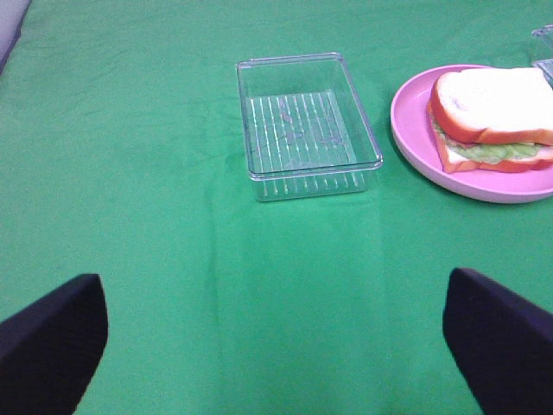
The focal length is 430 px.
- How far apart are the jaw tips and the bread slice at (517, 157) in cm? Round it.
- 42cm
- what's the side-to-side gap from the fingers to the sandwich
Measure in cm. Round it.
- 23cm right
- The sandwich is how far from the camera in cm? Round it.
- 45cm
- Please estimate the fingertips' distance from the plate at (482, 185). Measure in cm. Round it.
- 40cm
